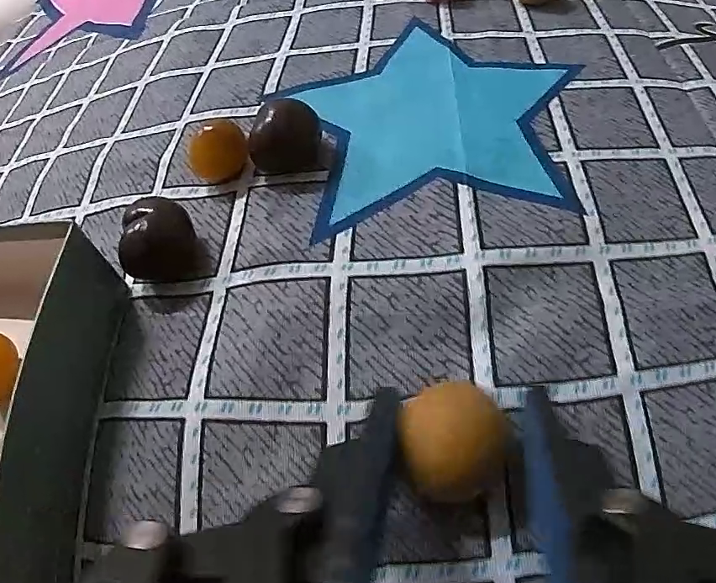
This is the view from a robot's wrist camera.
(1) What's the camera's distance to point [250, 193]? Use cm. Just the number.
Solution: 18.0
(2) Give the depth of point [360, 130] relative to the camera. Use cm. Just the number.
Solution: 18.9
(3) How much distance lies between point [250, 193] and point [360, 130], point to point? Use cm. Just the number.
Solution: 4.7
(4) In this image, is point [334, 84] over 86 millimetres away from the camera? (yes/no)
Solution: Yes.
